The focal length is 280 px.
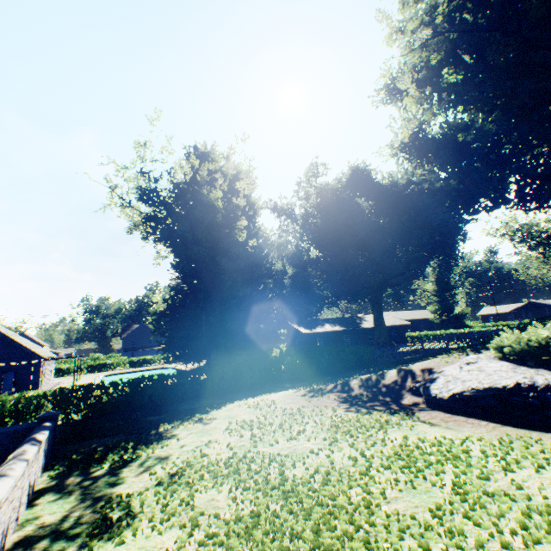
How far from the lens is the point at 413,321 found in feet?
203

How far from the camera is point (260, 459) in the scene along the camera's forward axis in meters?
5.97

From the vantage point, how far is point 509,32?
616 inches

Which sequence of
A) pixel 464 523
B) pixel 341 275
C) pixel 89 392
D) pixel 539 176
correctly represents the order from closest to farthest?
pixel 464 523 → pixel 89 392 → pixel 539 176 → pixel 341 275

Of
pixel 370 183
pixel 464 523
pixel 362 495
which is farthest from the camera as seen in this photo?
pixel 370 183

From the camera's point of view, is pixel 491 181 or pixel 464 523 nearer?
pixel 464 523

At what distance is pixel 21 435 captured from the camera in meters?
6.95

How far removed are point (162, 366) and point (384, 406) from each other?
4824cm

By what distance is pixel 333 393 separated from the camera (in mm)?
11531

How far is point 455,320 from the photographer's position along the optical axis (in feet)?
199

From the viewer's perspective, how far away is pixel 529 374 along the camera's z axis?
7180 mm

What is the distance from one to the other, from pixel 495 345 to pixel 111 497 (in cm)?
1080

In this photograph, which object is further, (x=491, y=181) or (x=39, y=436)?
(x=491, y=181)

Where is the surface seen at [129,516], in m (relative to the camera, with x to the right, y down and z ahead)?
(-2.28, 3.75, 4.30)

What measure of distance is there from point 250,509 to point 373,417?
484cm

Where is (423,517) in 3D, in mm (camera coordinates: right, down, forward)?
(1998, 3280, 3729)

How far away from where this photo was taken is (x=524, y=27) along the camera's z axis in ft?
53.4

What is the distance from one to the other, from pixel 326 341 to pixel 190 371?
28964 millimetres

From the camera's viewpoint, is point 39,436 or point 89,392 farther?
point 89,392

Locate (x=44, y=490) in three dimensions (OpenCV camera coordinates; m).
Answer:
(-4.47, 4.16, 5.33)

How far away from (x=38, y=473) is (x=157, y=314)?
19.3m

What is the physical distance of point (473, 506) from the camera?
3.78 metres

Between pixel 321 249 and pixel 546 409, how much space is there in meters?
35.6
